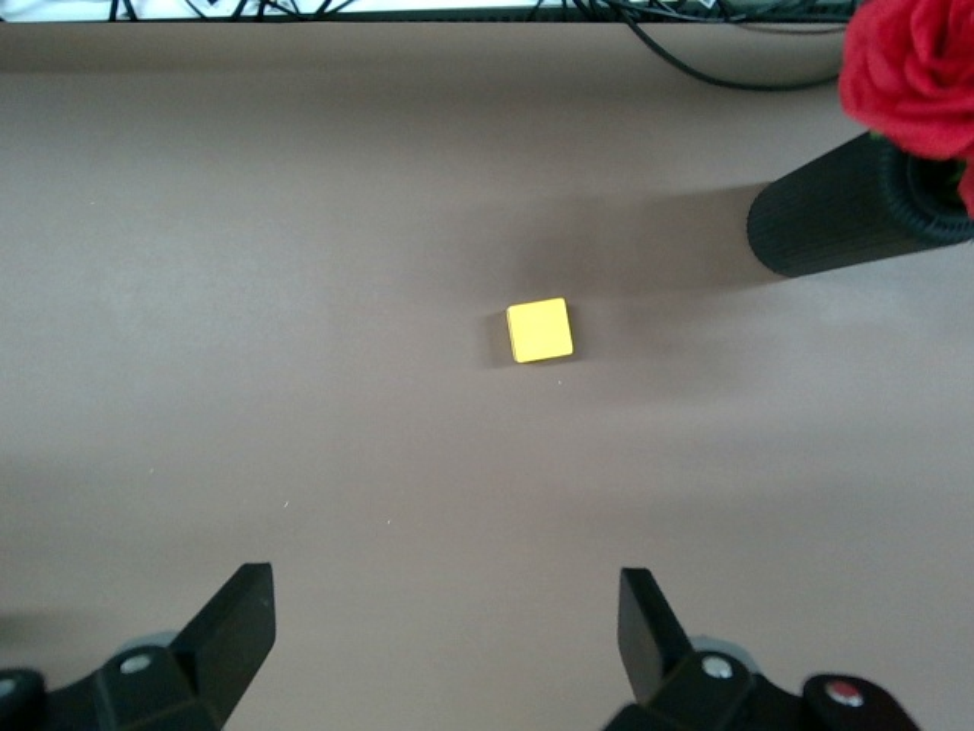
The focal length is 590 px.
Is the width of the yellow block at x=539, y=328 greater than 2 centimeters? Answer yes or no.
yes

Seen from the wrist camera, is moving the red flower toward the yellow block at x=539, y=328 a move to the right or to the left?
left

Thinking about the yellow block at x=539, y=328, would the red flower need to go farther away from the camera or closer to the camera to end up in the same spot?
farther

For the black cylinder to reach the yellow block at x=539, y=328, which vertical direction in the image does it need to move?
down

